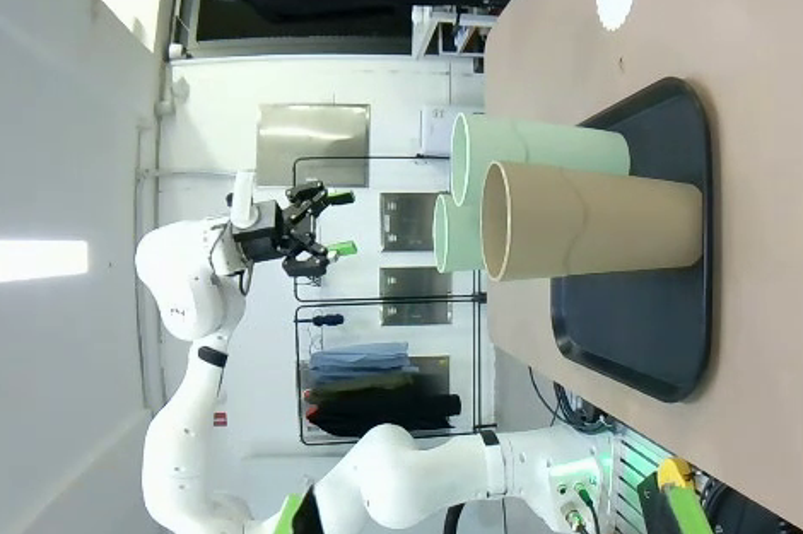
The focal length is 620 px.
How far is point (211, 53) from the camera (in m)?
4.26
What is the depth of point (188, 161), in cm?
421.9
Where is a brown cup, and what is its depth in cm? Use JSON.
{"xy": [595, 222], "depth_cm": 41.1}
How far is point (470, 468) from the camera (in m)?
0.97
